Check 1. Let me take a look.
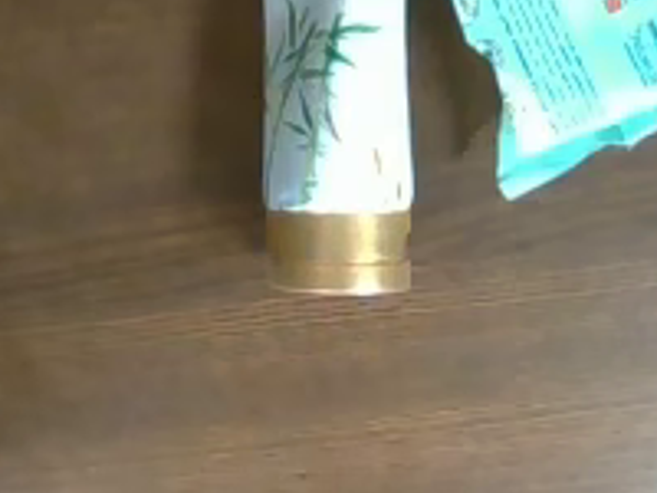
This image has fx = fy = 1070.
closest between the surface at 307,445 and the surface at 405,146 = surface at 405,146
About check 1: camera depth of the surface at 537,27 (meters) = 0.330
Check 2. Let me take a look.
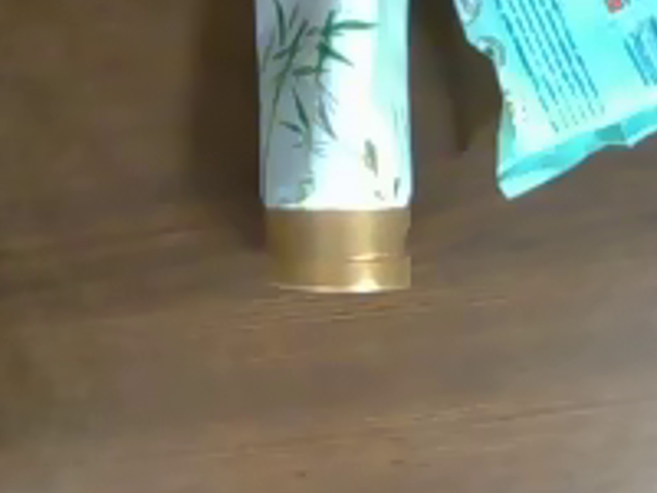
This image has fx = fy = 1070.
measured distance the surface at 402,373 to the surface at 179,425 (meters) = 0.083
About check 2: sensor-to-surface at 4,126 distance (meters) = 0.368
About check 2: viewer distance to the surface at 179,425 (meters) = 0.389
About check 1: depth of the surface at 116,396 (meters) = 0.387
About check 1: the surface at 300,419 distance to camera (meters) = 0.390
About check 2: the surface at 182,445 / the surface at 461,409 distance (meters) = 0.103
